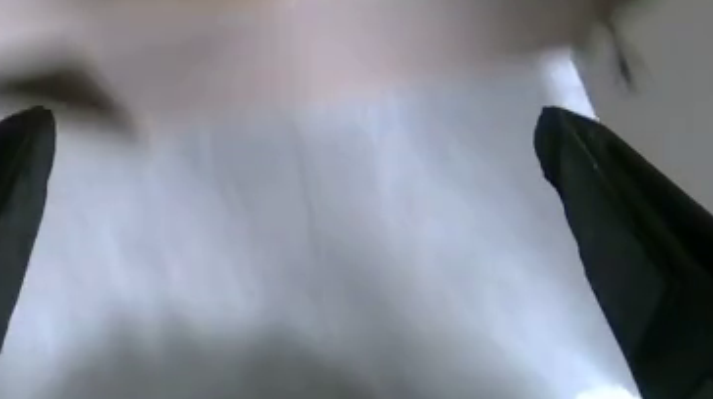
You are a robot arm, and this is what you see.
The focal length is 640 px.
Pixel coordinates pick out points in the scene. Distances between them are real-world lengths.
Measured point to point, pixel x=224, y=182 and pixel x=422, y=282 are 230 mm apart.
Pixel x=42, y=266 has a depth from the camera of 719 mm.
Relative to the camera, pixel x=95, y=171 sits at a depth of 703 mm.
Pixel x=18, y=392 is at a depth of 728 mm.
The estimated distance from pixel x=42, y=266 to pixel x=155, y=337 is 164 mm.
